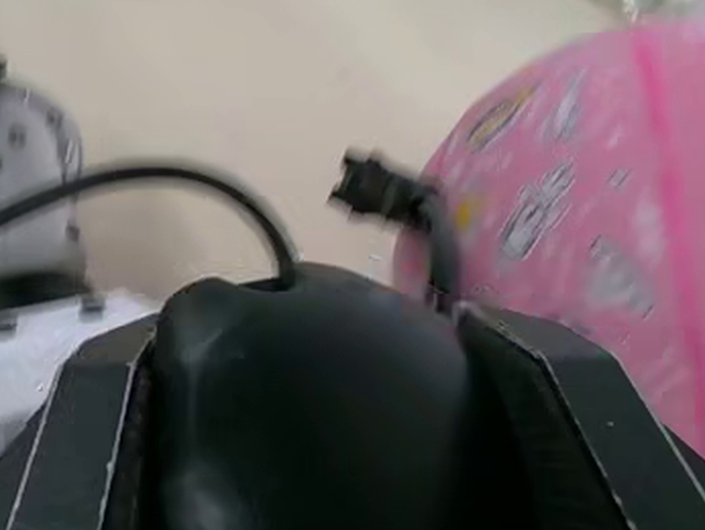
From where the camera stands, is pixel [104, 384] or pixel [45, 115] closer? pixel [104, 384]
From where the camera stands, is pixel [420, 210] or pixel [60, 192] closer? pixel [60, 192]
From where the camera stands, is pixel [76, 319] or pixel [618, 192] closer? pixel [76, 319]
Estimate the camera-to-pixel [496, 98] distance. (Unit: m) 0.260 m
